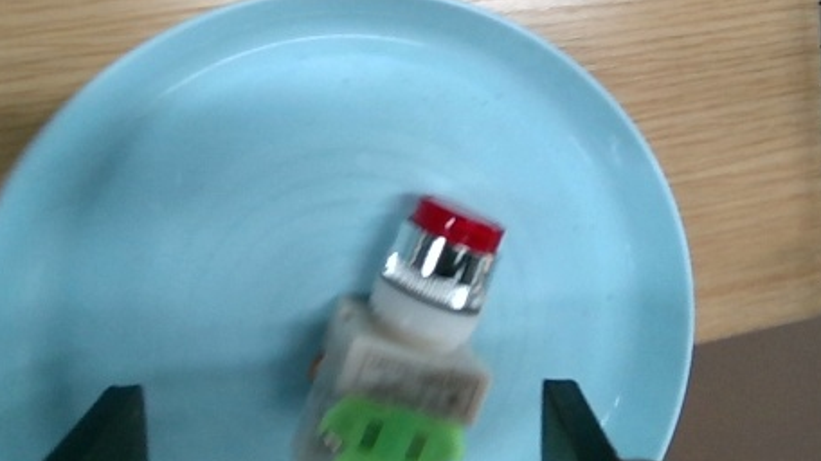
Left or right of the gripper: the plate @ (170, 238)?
left
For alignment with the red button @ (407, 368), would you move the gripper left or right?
right
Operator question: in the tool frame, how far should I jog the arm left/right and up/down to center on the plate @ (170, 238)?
left by 0.047 m; up by 0.034 m
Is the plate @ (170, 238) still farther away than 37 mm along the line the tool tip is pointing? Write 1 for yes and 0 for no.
0
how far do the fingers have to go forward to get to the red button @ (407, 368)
0.015 m
